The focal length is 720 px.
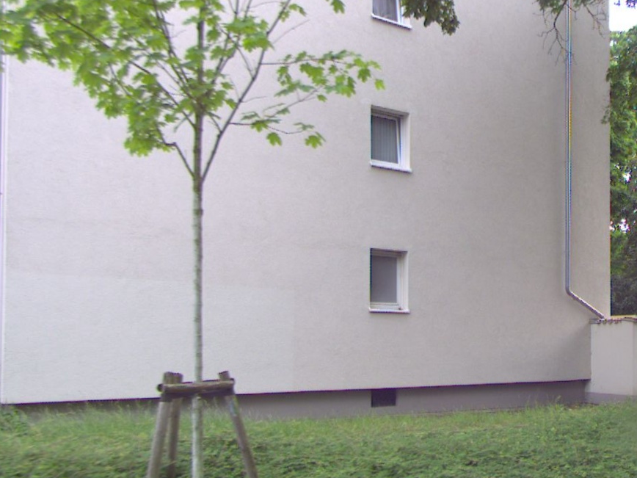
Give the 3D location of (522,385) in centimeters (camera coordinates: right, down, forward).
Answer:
(460, 317, 1576)

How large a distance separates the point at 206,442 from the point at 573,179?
12.9 metres

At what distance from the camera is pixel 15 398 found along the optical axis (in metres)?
11.2

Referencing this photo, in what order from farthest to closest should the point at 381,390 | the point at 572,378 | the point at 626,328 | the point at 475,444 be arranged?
1. the point at 572,378
2. the point at 626,328
3. the point at 381,390
4. the point at 475,444

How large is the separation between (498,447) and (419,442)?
70cm

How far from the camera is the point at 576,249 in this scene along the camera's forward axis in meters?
16.6

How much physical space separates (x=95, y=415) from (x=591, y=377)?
36.4 feet

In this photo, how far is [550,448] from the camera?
6143 mm

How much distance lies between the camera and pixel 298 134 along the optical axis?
5124mm

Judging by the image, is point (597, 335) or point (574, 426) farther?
point (597, 335)

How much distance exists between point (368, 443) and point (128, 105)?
10.8 feet

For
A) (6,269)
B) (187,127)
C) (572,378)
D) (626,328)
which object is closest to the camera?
(187,127)

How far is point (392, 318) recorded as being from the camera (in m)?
14.1

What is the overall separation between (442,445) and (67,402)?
24.3ft

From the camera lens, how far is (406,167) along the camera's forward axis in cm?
1462

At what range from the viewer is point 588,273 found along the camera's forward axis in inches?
663

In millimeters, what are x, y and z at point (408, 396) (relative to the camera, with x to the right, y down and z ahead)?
(1803, 3030, 14314)

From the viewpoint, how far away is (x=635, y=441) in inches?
254

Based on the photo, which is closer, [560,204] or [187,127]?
[187,127]

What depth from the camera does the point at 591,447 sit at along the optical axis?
6385 mm

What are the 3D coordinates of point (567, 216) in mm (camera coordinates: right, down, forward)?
(5911, -565, 16636)

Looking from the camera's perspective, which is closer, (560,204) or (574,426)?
(574,426)

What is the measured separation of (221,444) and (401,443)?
1509mm
